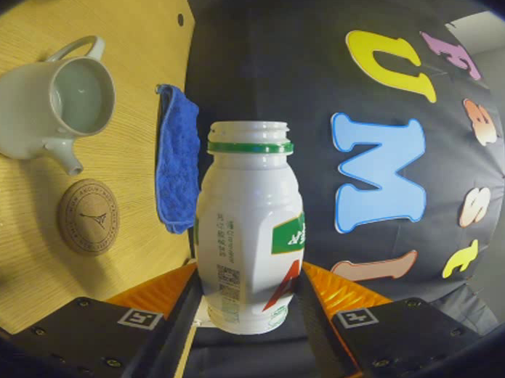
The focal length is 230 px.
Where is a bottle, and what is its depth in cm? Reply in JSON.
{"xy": [250, 233], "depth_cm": 9.3}
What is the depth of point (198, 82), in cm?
49.3
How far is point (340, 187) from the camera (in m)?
0.497
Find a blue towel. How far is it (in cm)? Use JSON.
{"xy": [179, 142], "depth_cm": 34.7}
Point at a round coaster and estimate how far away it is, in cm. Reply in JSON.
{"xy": [89, 213], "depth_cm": 16.0}
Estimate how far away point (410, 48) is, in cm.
40.6
